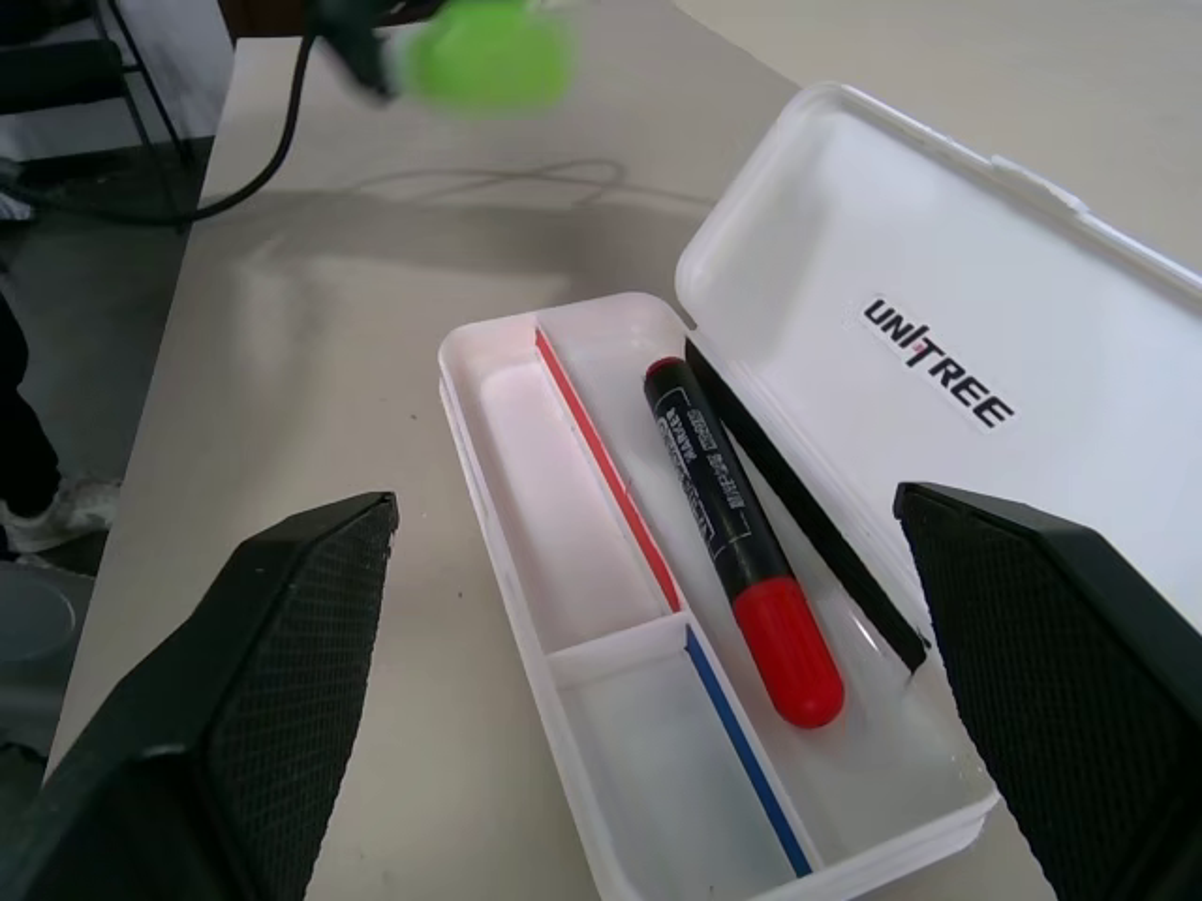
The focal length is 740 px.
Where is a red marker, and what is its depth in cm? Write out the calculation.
Position in the image: (739, 537)
Edges: (709, 558), (771, 530)
Size in the image = √((771 - 709)² + (558 - 530)²) = 68 px
Actual size ≈ 1.7 cm
Depth = focal length · actual size / size in the image = 740 · 1.7 / 68 = 18.5 cm
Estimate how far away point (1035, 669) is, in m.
0.07
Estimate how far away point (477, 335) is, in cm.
26.2
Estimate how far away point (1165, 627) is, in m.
0.06
